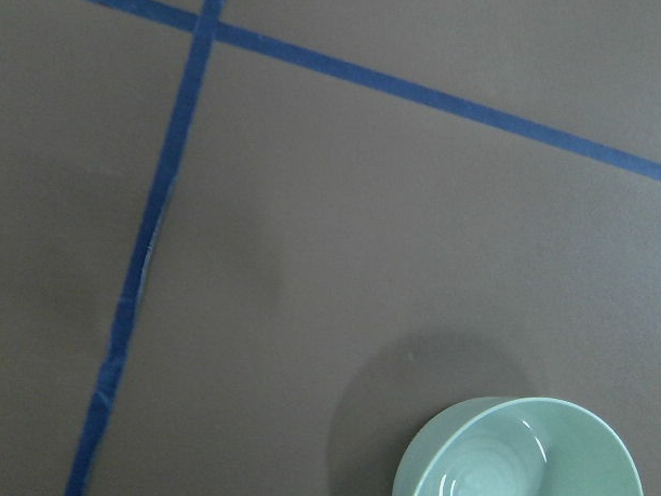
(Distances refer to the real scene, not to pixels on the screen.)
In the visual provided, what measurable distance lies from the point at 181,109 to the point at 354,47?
0.09 metres

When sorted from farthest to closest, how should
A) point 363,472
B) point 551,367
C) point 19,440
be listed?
point 551,367, point 363,472, point 19,440

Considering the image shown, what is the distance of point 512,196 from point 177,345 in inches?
7.07

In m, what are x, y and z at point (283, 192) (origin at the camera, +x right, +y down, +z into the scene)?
(-0.022, -0.026, 0.234)

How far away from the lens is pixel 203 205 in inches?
8.88

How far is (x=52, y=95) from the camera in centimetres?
21.4

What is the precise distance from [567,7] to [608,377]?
0.665 ft

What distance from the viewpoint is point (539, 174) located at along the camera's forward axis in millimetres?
264

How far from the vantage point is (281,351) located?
23.0 cm

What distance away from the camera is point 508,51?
0.26 meters

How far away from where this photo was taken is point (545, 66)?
0.27 meters

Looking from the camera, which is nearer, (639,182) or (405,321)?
(405,321)

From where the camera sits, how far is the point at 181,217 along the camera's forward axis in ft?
0.73

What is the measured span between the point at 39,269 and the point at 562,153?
0.26 m

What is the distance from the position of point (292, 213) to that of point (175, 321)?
2.80 inches

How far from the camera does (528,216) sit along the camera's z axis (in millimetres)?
261

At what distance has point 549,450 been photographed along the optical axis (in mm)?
258

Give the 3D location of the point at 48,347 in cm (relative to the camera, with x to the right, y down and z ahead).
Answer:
(-11.9, 4.2, 21.1)

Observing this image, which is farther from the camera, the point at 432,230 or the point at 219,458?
the point at 432,230

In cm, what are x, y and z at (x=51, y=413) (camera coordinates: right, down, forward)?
(-11.8, 7.0, 21.2)

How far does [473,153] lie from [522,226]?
0.148 ft

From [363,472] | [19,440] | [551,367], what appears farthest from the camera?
[551,367]

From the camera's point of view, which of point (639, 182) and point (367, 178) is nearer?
point (367, 178)
